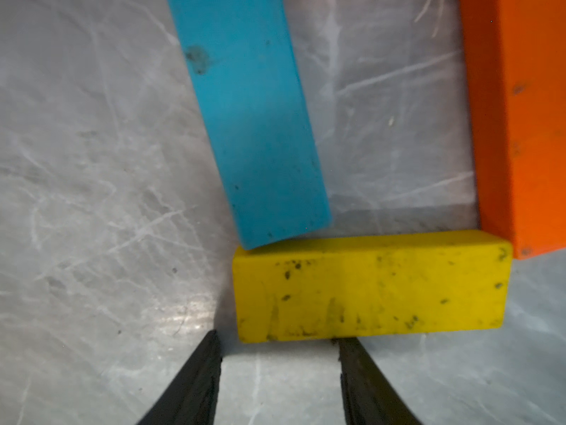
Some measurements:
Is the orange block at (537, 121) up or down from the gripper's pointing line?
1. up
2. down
1. up
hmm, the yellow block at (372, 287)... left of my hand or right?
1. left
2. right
2. right
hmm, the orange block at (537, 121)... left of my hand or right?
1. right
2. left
1. right
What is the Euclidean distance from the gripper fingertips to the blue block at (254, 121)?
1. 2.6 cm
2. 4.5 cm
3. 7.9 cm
3. 7.9 cm
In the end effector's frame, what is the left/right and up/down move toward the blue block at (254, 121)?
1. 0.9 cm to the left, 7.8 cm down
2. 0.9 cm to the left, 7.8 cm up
2. 0.9 cm to the left, 7.8 cm up
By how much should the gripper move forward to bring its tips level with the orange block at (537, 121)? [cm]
1.2 cm
